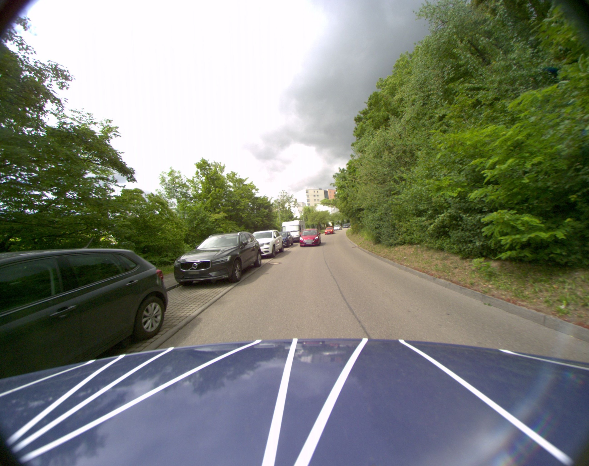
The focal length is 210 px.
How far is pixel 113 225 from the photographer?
877 cm

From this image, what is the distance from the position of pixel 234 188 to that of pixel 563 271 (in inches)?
1006

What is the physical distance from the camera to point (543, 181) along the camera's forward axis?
132 inches

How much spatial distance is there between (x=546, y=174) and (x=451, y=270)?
325cm

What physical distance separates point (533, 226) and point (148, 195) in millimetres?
15449

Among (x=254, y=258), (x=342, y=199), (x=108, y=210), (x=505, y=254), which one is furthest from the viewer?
(x=342, y=199)

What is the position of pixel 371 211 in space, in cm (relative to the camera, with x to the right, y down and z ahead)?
(467, -149, 1270)

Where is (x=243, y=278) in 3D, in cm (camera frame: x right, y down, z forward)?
(-197, 162, 779)

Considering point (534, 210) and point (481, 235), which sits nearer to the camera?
point (534, 210)

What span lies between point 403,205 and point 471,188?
12.3ft

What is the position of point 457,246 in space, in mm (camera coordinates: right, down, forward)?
(4700, 317, 5987)

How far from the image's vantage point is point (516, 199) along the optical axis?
3.71 meters

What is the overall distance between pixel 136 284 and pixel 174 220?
41.0 ft

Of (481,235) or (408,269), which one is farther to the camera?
(408,269)

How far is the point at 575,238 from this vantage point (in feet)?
11.0

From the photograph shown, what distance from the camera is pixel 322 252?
49.6 feet

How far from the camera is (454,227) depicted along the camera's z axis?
595 centimetres

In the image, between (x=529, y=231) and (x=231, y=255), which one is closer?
(x=529, y=231)

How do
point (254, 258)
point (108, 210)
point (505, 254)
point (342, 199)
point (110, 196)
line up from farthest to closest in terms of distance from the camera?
point (342, 199) → point (254, 258) → point (108, 210) → point (110, 196) → point (505, 254)

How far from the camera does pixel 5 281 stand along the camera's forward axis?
182cm

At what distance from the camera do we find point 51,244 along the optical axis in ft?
31.1

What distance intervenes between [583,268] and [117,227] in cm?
1346

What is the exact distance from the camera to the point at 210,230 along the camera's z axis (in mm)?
19507
